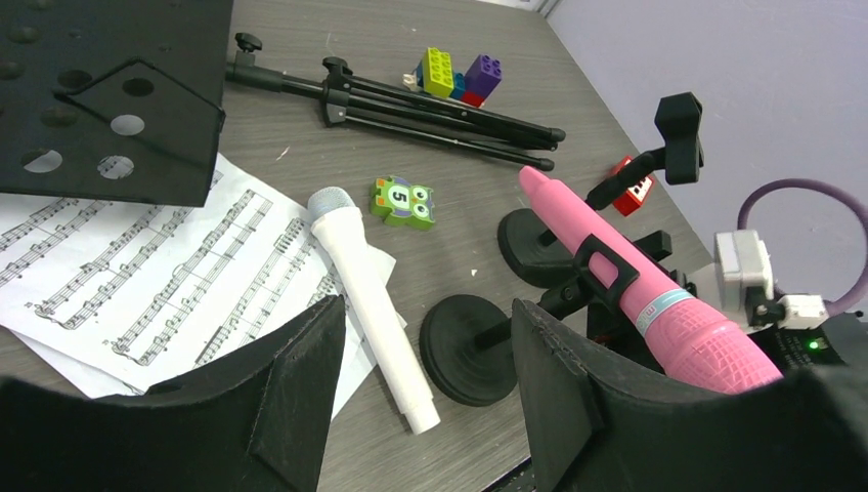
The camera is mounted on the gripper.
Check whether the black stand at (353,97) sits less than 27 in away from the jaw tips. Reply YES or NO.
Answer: YES
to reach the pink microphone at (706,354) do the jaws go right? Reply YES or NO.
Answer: YES
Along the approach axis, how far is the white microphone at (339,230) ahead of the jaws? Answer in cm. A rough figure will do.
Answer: About 18 cm along the axis.
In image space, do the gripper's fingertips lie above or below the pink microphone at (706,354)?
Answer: In the picture, the gripper's fingertips are above the pink microphone at (706,354).
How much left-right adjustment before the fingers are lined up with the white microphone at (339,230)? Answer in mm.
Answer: Estimate: 82 mm left.
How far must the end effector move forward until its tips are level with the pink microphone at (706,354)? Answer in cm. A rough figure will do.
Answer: The pink microphone at (706,354) is 2 cm ahead.
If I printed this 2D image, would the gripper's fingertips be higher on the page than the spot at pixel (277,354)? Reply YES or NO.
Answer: YES.
